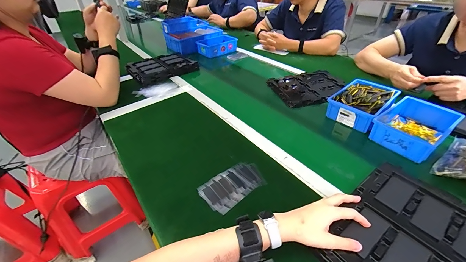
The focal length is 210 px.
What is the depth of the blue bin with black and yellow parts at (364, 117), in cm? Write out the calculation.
Edges: (325, 115), (400, 91)
Real size ≈ 25.2 cm
Apparent size = √((400 − 325)² + (115 − 91)²) = 79 px
Depth = focal length × real size / apparent size = 210 × 25.2 / 79 = 67.0 cm
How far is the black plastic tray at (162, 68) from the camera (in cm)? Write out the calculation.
Edges: (131, 76), (194, 60)
Real size ≈ 31.5 cm
Apparent size = √((194 − 131)² + (76 − 60)²) = 65 px
Depth = focal length × real size / apparent size = 210 × 31.5 / 65 = 101.8 cm
